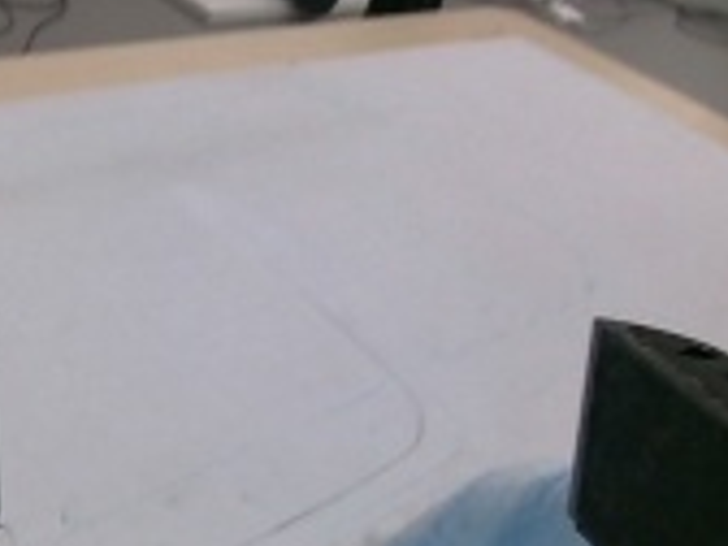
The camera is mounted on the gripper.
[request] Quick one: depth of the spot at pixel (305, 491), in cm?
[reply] ~25 cm
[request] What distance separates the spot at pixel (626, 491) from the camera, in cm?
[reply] ~10 cm
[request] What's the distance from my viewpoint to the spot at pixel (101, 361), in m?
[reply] ~0.27 m
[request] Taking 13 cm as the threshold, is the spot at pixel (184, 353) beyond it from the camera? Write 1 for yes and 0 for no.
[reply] 1
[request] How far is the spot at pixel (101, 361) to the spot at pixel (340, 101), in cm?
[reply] ~24 cm
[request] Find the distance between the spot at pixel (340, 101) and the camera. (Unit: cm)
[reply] ~47 cm
